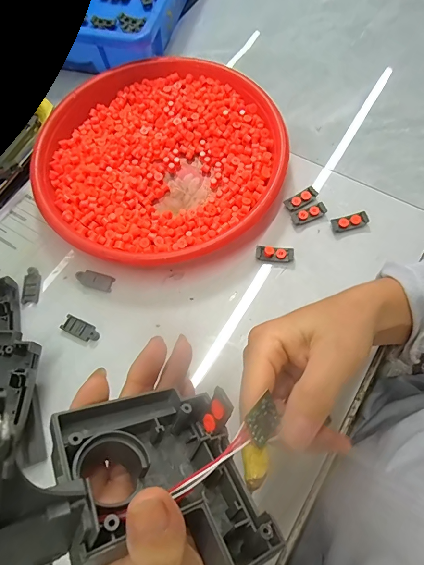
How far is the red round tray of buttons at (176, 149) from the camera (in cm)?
36.4
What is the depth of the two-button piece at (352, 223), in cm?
33.4
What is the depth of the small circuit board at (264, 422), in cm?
17.1
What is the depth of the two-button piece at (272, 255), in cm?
32.5
